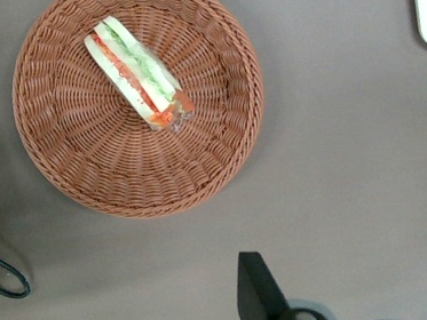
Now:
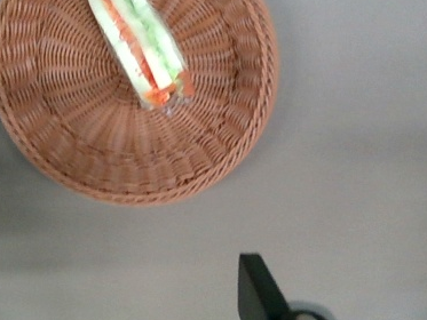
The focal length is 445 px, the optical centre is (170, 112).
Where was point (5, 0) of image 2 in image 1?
[19, 62]
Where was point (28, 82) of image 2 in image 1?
[51, 128]
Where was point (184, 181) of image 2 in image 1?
[202, 185]
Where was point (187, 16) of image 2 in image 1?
[175, 44]
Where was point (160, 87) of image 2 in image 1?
[161, 110]
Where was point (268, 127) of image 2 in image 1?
[265, 124]
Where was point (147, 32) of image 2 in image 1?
[140, 66]
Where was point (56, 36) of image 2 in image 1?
[67, 83]
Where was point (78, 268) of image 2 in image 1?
[125, 282]
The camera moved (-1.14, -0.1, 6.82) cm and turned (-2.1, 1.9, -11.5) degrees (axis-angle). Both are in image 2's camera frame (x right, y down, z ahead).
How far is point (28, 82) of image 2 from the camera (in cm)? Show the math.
In image 1: (51, 128)
Lens distortion: small
Corrected for the turn = (51, 128) rotated by (2.1, -1.9, 11.5) degrees = (36, 86)
Shift in x = 36 - 28 = 8 px, too small to triangulate
Depth ~ 48.1 cm
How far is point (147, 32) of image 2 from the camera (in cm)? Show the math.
In image 1: (140, 66)
Lens distortion: small
Corrected for the turn = (140, 66) rotated by (2.1, -1.9, 11.5) degrees = (137, 43)
Shift in y = 43 - 32 = 11 px
Pixels from centre = 43 - 112 = -69 px
Depth = (focal length * move down - pixels from centre * move ahead) / shift = (445 * (-0.1) - (-69) * 6.82) / 11 = (-44.5 - (-470.58)) / 11 = 426.08 / 11 = 38.7 cm
